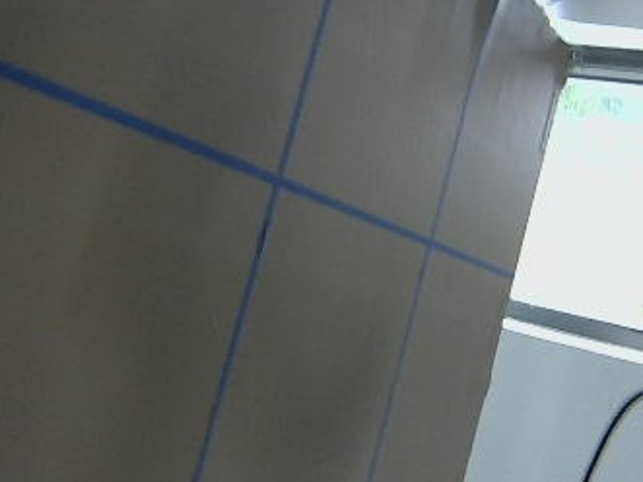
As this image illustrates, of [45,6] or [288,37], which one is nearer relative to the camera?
[45,6]

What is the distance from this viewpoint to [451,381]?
1363 millimetres

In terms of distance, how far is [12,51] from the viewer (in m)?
0.53

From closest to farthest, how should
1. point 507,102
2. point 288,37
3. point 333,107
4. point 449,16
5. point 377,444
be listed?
point 288,37 < point 333,107 < point 449,16 < point 377,444 < point 507,102

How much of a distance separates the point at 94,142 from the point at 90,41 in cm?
6.9

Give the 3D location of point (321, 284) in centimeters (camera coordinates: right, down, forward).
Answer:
(-0.1, 4.5, 94.2)

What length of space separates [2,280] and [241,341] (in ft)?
1.00

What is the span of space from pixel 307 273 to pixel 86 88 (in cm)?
37.7

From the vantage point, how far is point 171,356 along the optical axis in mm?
739

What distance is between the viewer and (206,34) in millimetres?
688

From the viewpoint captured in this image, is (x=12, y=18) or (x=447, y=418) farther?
(x=447, y=418)

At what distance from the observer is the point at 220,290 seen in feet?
2.56

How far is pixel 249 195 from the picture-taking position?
789mm

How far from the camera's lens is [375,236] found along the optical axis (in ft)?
3.39

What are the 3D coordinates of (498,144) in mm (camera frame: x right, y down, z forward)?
(256, -141, 1330)

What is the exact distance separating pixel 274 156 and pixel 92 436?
292 millimetres

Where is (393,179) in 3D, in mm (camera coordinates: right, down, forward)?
(82, -71, 1043)

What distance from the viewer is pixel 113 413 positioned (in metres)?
0.69

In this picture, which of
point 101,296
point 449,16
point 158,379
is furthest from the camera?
point 449,16

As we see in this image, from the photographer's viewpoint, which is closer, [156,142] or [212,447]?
[156,142]

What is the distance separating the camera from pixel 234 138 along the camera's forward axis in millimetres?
750

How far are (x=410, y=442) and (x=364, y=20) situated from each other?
617 millimetres

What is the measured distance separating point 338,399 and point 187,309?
0.34 metres
